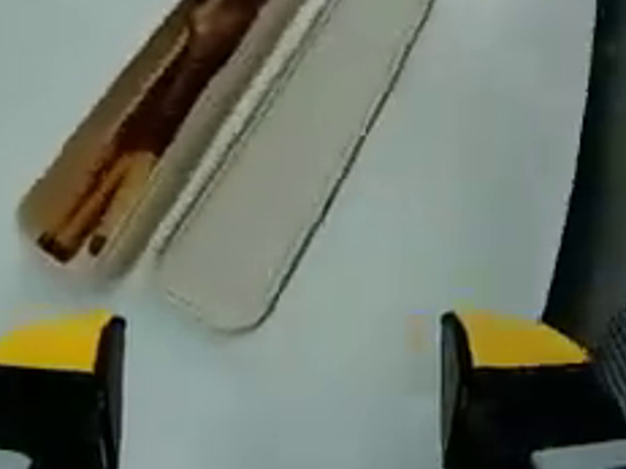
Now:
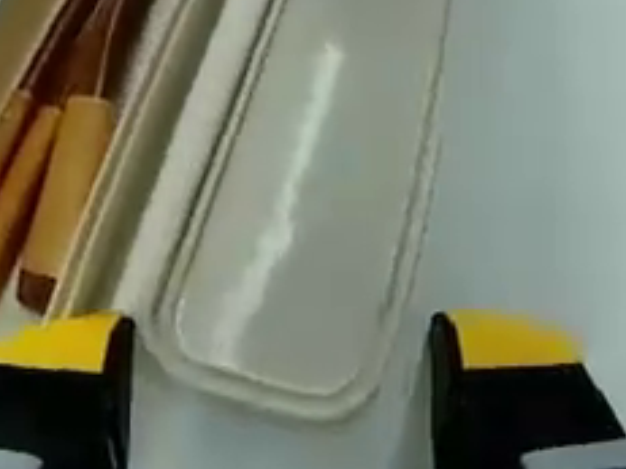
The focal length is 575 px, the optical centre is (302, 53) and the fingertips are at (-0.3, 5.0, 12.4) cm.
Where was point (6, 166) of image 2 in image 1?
[96, 181]
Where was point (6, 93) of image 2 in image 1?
[104, 141]
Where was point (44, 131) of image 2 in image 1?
[120, 167]
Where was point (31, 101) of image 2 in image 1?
[115, 151]
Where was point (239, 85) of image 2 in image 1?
[226, 155]
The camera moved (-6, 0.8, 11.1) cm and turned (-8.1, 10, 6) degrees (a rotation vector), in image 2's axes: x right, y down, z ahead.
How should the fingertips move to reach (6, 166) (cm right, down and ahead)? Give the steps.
In image 1: (96, 181)
Lens distortion: too large to triangulate
Depth by eye ≈ 13.1 cm
Right of the camera ≈ -7.5 cm
Down from the camera ≈ 2.9 cm
Offset = (right, down, depth) - fingertips = (-7.5, 2.9, 13.1) - (-0.3, 5.0, 12.4) = (-7.2, -2.1, 0.7) cm
Would closing now pinch that exact spot? no
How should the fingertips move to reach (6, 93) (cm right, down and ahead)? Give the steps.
In image 1: (104, 141)
Lens distortion: too large to triangulate
Depth by eye ≈ 14.1 cm
Right of the camera ≈ -8.0 cm
Down from the camera ≈ 1.1 cm
Offset = (right, down, depth) - fingertips = (-8.0, 1.1, 14.1) - (-0.3, 5.0, 12.4) = (-7.7, -3.9, 1.7) cm
Would closing now pinch that exact spot? no
